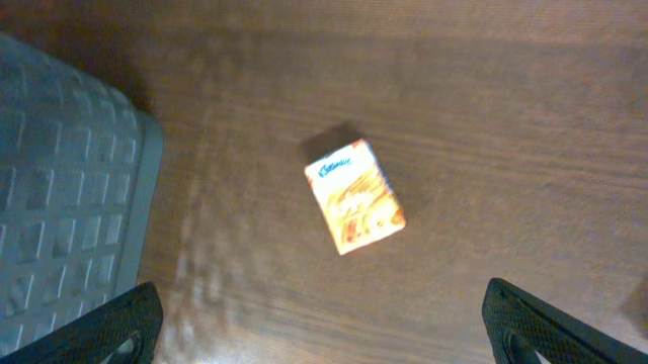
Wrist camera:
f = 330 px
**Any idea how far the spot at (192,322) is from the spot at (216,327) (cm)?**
2.6

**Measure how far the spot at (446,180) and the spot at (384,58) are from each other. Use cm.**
11.4

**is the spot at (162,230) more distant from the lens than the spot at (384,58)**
yes

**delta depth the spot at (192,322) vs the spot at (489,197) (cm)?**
7.0

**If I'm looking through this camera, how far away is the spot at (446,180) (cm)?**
25.6

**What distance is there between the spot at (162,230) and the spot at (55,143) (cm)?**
13.6

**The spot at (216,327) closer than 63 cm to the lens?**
yes

